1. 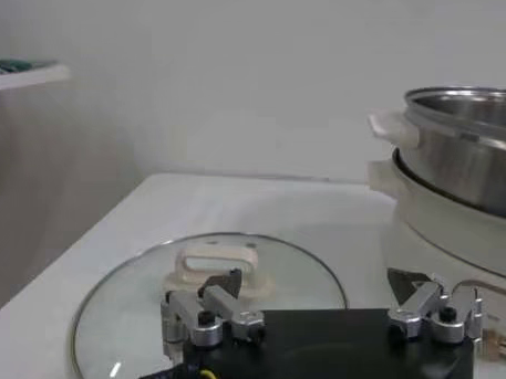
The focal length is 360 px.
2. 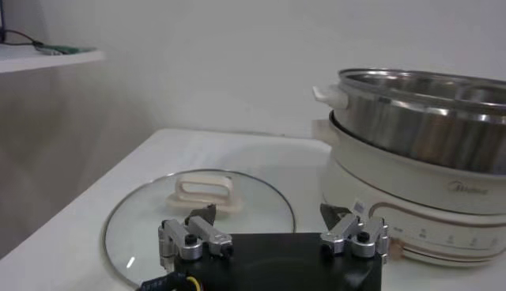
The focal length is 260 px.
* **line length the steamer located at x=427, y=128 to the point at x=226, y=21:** 53.6 cm
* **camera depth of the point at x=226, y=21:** 64.3 cm
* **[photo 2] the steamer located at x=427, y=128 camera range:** 27.6 cm
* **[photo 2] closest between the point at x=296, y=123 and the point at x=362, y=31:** The point at x=362, y=31
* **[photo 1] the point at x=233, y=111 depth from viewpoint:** 71.1 cm
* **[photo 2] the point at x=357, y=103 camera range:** 33.6 cm
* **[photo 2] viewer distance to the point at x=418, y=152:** 28.8 cm
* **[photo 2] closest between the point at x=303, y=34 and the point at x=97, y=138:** The point at x=303, y=34
